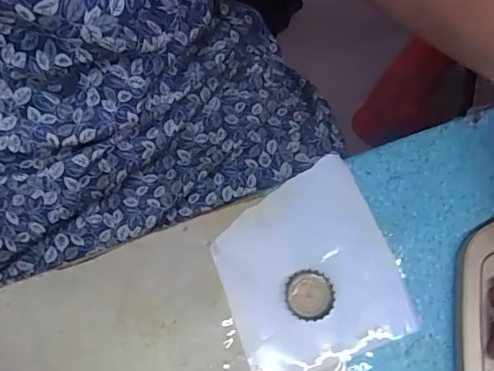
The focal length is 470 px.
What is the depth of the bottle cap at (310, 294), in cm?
27.2
